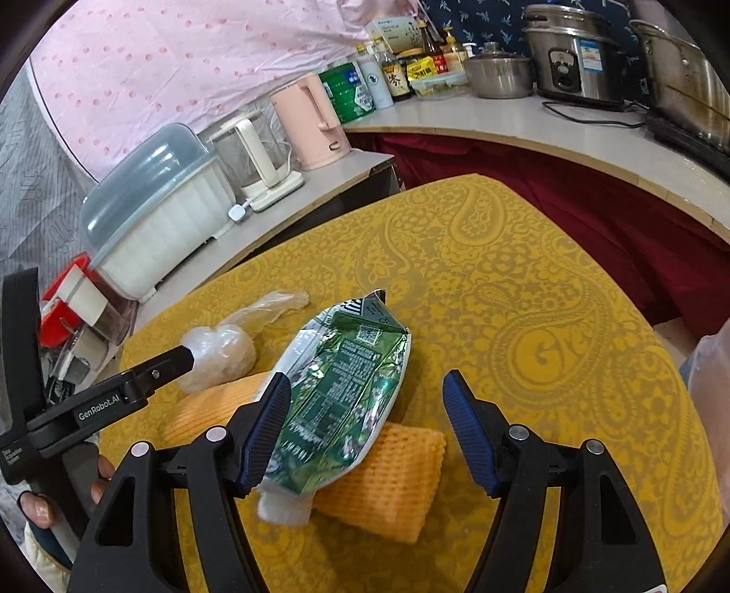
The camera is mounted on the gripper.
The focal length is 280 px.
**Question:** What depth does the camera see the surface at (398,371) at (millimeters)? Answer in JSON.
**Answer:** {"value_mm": 149}

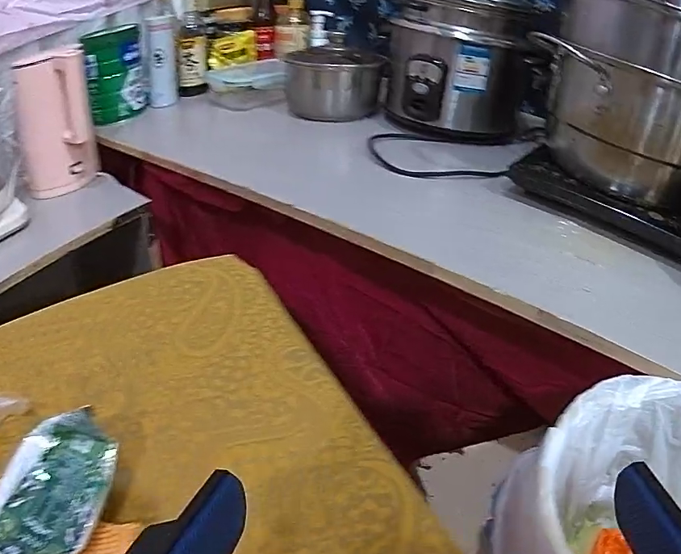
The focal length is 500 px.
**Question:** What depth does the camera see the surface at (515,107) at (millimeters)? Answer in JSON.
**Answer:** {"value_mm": 763}

